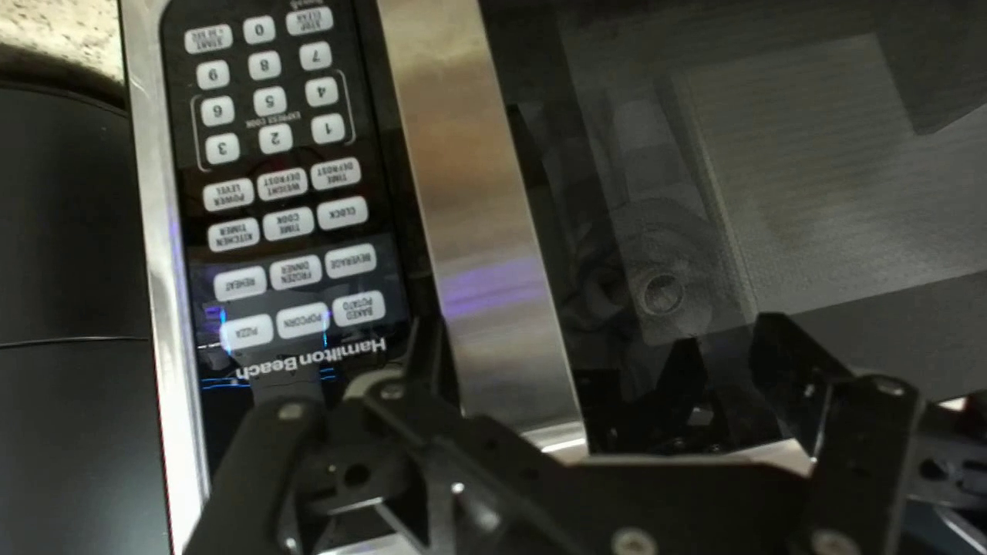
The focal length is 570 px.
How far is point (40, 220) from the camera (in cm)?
28.7
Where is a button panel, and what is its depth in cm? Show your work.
Location: (277, 178)
Edge pixels: (180, 203), (388, 181)
Size in the image = sqrt((388 - 180)^2 + (203 - 181)^2) = 209 px
Real size: about 7.3 cm
Distance = focal length * real size / size in the image = 570 * 7.3 / 209 = 19.9 cm
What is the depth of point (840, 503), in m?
0.076
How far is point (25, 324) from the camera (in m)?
0.272
